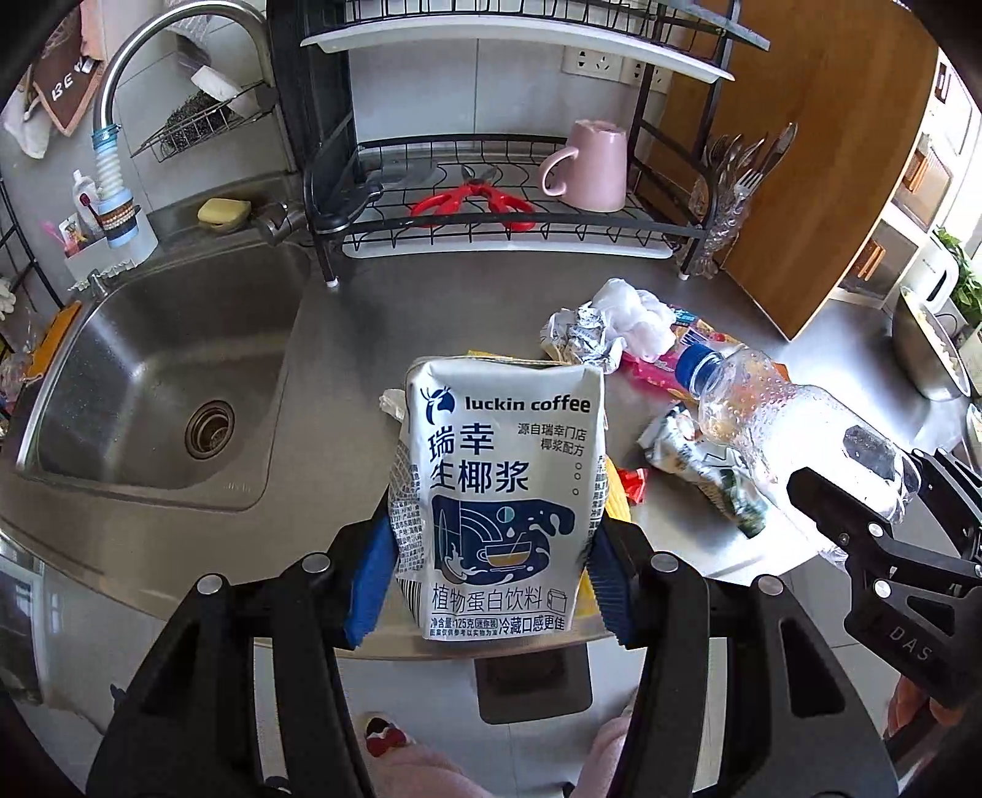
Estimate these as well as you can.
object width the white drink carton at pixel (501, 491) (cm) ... 5.6
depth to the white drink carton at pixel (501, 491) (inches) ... 3.7
